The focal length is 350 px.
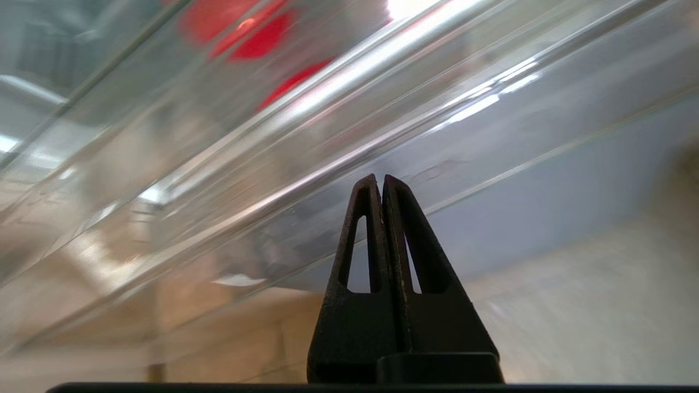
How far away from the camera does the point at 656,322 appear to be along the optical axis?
747mm

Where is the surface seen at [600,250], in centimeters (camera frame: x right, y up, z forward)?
(61.4, -12.8, 83.4)

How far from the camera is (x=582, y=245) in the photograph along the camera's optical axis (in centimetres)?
85.5

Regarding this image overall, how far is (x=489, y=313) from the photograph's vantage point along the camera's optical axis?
2.965 feet

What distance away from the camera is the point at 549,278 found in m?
0.869

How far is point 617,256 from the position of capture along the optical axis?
815mm

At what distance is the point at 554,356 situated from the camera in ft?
2.670

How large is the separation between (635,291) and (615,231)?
14.2 centimetres

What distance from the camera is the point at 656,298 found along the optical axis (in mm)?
759

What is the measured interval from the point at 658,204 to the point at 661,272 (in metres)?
0.160

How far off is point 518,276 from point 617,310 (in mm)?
217

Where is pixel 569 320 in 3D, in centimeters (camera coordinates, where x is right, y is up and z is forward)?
(53.0, -29.4, 82.2)

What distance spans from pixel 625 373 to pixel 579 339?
0.327 feet

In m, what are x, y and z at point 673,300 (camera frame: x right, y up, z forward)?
(0.709, -0.224, 0.745)

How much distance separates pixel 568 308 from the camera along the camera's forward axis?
32.70 inches

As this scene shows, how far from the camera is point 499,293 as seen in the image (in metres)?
0.910

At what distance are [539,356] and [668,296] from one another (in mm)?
305
